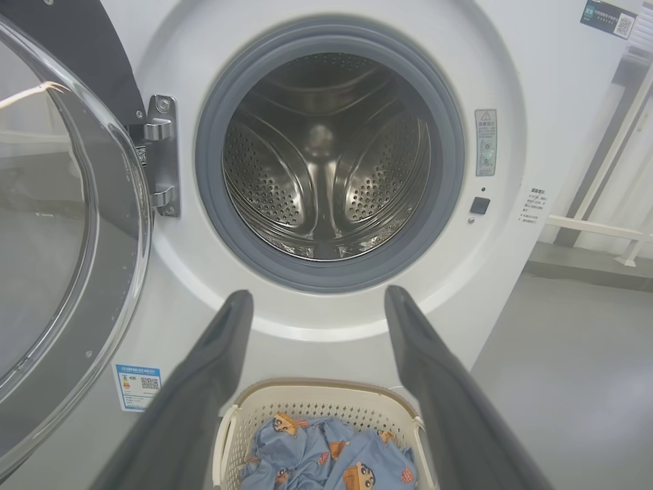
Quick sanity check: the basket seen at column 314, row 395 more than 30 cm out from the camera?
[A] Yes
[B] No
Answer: A
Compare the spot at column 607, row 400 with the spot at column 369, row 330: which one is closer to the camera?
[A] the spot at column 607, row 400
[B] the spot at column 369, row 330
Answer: B
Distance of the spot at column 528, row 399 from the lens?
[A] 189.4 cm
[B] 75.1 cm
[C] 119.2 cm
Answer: B
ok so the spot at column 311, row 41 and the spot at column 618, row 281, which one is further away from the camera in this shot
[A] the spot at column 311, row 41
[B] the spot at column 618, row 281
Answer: B
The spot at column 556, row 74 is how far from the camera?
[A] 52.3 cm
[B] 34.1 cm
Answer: B
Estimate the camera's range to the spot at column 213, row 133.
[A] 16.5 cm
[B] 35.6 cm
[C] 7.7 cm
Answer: B
